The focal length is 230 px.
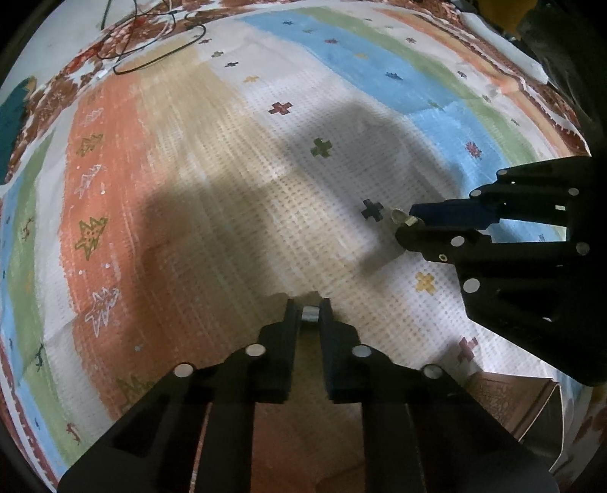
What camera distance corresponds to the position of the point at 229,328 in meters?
0.12

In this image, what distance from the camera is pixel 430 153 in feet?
0.51

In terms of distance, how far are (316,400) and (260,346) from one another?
0.06 metres

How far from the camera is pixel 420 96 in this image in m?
0.18

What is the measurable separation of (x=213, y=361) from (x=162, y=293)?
5.1cm

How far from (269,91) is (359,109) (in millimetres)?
82

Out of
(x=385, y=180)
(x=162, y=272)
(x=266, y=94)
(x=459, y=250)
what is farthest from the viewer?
(x=266, y=94)

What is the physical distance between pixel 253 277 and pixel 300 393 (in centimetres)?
7.0

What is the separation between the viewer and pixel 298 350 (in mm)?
116

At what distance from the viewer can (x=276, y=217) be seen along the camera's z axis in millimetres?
137

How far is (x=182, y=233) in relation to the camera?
13.2cm

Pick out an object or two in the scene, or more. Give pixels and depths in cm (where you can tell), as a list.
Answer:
- black cable (152, 61)
- brown cardboard box (512, 402)
- striped mat (228, 190): 14.2 cm
- small silver ring (310, 315)

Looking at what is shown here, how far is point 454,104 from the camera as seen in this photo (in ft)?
0.61

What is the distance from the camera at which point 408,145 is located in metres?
0.16

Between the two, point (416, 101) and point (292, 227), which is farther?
point (416, 101)

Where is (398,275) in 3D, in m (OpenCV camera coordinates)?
(0.054, 0.015, 0.129)

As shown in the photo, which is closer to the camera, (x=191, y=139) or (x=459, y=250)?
(x=459, y=250)

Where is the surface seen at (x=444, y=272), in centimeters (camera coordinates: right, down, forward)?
(8.8, 1.4, 13.2)
